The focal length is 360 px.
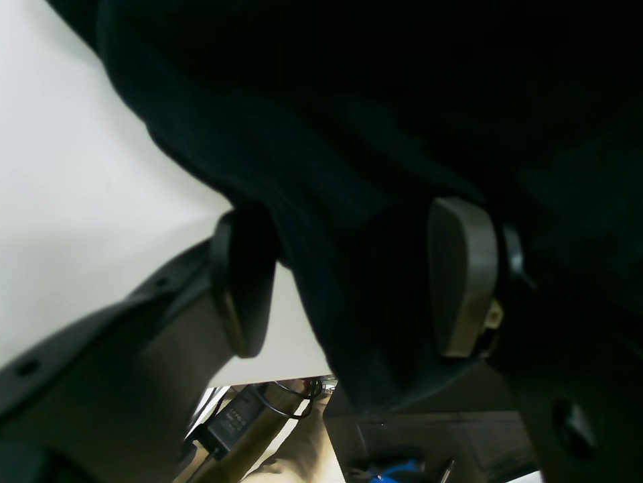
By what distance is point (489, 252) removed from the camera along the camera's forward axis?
0.246 ft

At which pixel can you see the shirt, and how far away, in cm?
(394, 133), 11.2 cm

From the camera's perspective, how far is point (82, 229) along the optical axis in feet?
0.729

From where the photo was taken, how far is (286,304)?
0.177 meters

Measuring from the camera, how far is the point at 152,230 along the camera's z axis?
20.0 cm

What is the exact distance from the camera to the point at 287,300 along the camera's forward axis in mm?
177

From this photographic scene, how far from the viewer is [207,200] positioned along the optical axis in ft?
0.582

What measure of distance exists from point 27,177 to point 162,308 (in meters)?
0.206

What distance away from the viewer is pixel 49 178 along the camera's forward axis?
0.218m

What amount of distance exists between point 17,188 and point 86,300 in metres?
0.075

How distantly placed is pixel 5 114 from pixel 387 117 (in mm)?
217

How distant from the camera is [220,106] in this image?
0.399ft

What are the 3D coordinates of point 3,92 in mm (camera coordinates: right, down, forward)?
(-167, -79, 210)

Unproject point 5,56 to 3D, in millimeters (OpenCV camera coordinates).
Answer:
(-159, -94, 201)

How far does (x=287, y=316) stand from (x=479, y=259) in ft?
0.396
